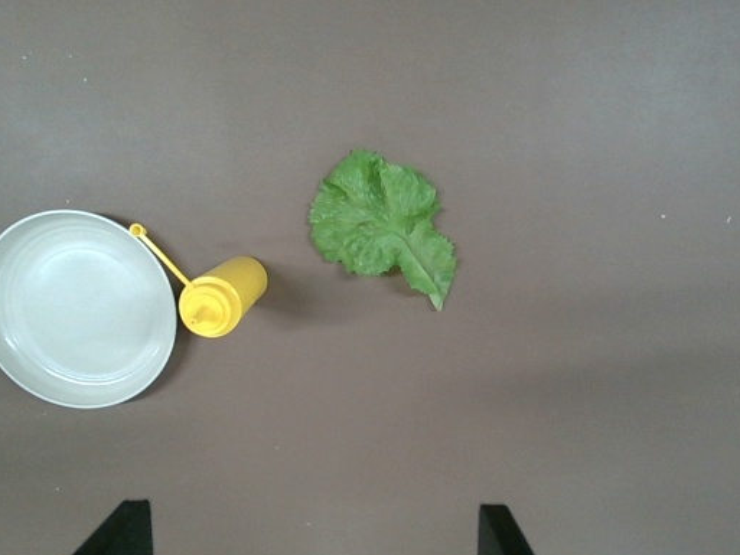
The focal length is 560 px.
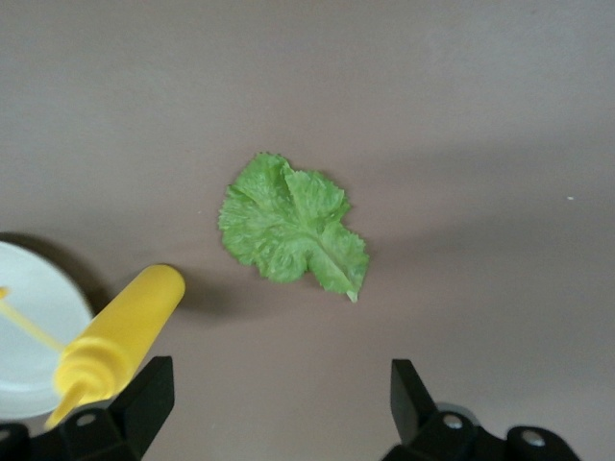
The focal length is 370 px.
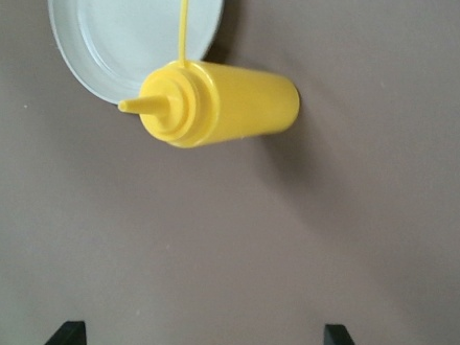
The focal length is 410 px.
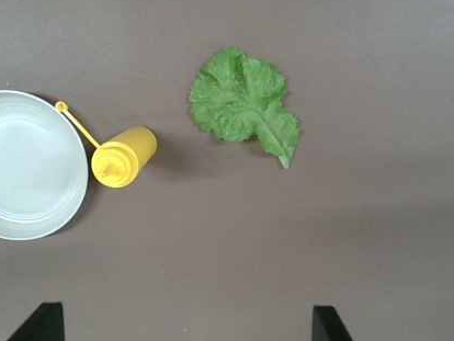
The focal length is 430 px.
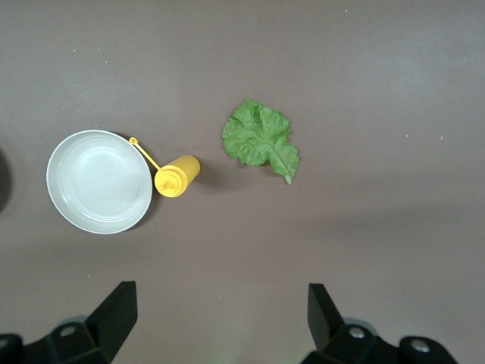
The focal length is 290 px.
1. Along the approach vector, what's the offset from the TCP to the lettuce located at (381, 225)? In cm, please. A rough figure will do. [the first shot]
38 cm
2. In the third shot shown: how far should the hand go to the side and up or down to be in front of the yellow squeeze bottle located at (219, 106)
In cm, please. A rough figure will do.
right 0 cm, then up 10 cm
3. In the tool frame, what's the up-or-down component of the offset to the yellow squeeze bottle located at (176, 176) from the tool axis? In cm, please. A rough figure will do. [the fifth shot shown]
up 4 cm
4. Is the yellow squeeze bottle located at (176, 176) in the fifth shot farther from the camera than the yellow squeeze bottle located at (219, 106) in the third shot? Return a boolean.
true
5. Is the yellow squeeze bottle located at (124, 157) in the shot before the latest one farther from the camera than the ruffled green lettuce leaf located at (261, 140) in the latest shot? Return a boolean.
false
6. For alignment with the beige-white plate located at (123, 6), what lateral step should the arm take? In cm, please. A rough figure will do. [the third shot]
left 9 cm
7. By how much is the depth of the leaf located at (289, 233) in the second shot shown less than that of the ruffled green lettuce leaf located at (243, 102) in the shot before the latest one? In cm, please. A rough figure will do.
19 cm
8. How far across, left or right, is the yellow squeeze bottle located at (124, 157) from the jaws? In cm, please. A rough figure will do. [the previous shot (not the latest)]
left 8 cm
